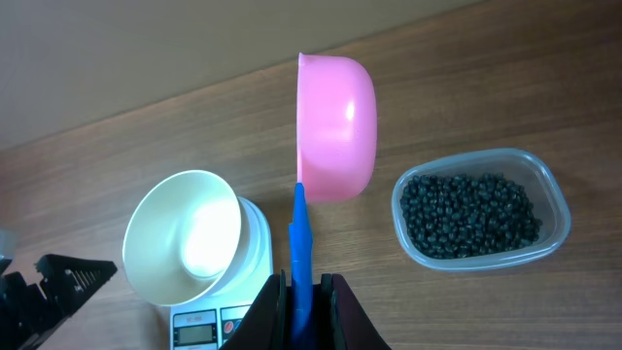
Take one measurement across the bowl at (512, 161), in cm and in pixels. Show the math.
Actual size ≈ 12.1 cm
Edge pixels: (471, 153), (490, 268)
Size in the image = √((490 - 471)² + (268 - 153)²) = 117 px
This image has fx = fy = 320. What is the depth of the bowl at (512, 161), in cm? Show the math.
Depth = focal length · actual size / size in the image = 320 · 12.1 / 117 = 33.1 cm
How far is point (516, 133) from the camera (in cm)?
41.1
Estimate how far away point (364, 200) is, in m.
0.436
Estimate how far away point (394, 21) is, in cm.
53.3
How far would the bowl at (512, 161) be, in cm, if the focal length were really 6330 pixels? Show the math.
Depth = focal length · actual size / size in the image = 6330 · 12.1 / 117 = 654.6 cm
